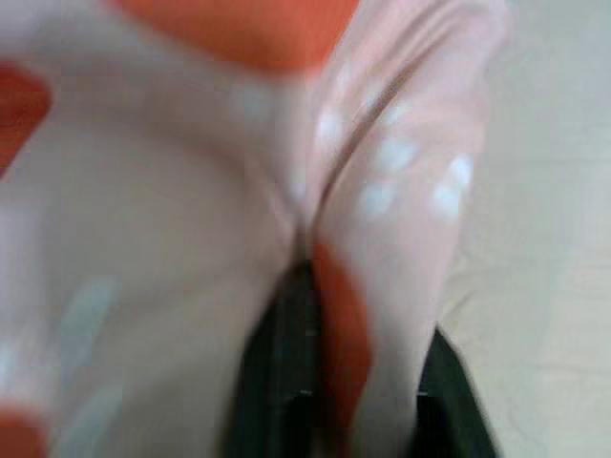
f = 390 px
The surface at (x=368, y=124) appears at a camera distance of 3.6 in.
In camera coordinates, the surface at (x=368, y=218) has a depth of 3.2 in.
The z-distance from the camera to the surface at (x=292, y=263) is 3.5 in.
